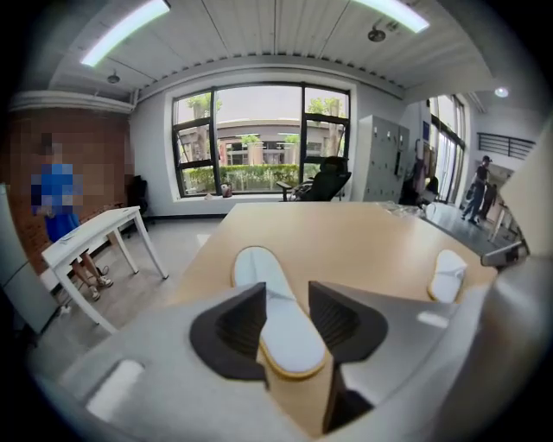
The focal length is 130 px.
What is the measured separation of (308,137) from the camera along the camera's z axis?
218.2cm

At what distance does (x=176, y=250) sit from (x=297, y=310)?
1.865 m

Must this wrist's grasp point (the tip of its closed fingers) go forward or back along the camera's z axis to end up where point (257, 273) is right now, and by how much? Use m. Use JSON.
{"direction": "forward", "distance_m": 0.127}

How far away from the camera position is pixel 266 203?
28.07 inches

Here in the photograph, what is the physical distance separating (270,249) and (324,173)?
0.919 m

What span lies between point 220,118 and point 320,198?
7.775ft

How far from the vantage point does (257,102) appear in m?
1.888

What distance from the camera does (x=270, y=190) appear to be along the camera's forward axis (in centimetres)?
263.4

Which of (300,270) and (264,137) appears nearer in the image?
(300,270)

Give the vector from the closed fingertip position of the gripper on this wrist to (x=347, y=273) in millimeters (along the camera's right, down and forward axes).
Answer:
(135, 67, 141)

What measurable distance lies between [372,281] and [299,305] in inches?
6.54

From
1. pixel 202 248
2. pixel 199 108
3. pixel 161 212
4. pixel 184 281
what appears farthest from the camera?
pixel 161 212

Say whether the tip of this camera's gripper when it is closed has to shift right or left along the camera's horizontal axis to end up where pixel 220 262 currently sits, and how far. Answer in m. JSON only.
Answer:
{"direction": "left", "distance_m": 0.155}

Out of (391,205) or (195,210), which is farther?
(195,210)

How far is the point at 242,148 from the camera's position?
2238 mm

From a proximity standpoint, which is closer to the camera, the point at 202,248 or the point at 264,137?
the point at 202,248

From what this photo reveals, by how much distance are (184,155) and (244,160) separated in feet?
4.166

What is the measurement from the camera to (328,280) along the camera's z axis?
0.236 m

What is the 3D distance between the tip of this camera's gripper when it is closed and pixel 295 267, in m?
0.178

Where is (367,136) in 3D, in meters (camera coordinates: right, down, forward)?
(1.349, -1.280, 1.618)

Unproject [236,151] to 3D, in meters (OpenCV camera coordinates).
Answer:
(-0.878, -1.279, 2.251)

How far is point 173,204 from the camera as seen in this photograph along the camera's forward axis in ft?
7.044

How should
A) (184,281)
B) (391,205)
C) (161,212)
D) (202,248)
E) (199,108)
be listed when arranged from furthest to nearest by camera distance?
(161,212) > (199,108) > (391,205) > (202,248) > (184,281)

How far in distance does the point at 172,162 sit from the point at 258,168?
1781 millimetres

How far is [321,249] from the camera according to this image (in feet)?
1.101

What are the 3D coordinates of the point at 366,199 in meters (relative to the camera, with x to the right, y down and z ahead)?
(1.416, -0.301, 1.926)

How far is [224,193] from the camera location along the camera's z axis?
2268 mm
